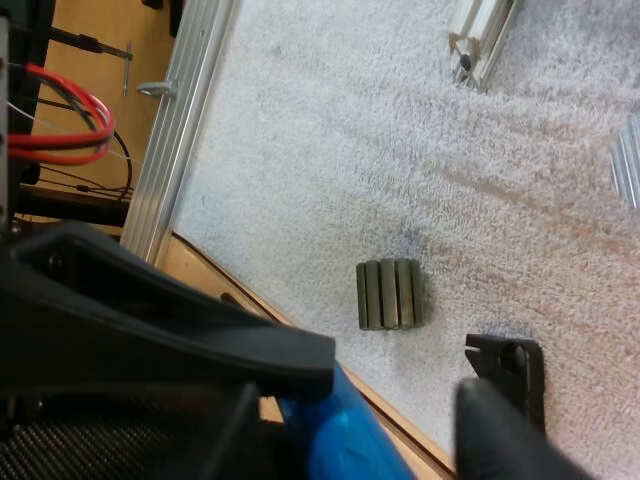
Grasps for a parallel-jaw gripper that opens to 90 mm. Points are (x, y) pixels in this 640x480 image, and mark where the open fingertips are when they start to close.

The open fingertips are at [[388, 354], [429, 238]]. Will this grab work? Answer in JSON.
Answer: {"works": true}

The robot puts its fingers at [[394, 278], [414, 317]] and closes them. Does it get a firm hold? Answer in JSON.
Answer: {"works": false, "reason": "too_narrow"}

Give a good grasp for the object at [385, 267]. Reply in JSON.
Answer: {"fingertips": [[384, 256], [426, 343]]}

